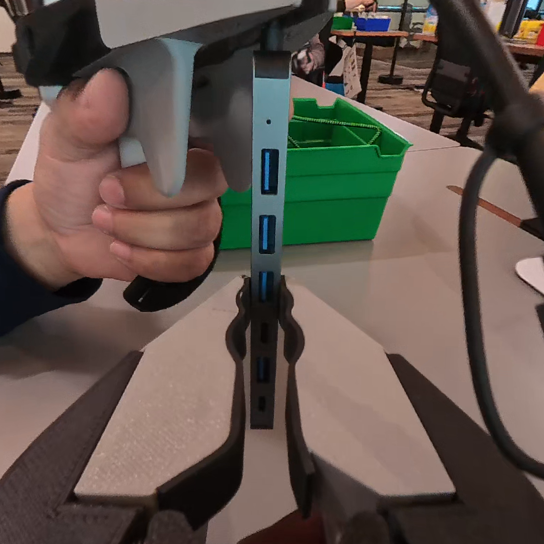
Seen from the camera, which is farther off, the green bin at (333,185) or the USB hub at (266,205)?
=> the green bin
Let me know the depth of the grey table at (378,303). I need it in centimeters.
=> 33.3 centimeters
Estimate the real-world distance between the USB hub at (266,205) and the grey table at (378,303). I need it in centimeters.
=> 24.0 centimeters
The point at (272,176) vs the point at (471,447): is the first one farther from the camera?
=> yes
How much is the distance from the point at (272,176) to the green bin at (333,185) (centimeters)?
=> 27.3 centimeters
